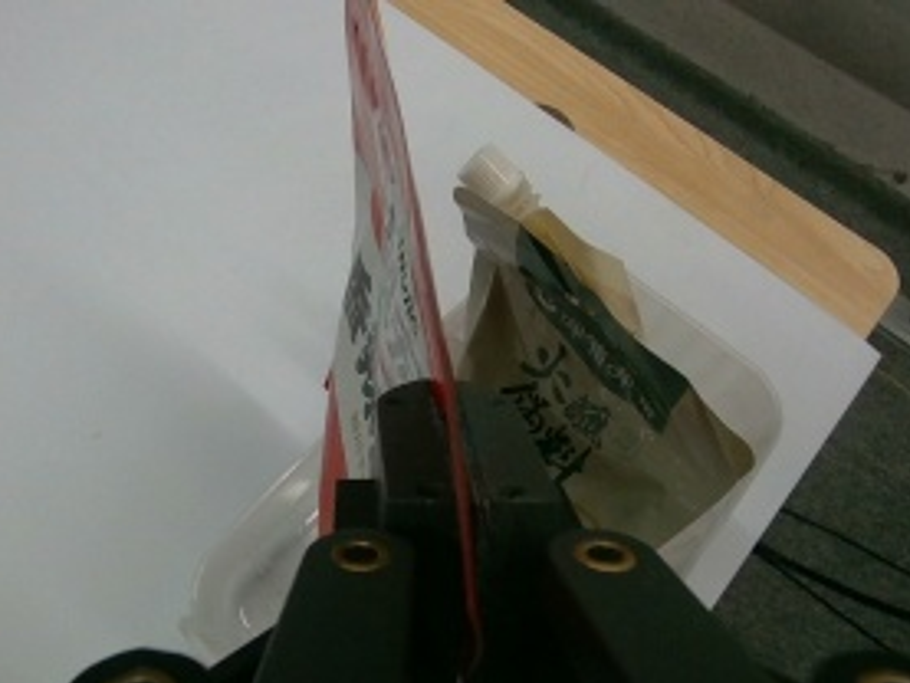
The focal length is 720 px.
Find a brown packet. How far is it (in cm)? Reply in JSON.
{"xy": [645, 458], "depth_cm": 25.5}
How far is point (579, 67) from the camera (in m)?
0.523
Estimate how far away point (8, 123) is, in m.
0.440
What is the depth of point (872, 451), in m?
1.104
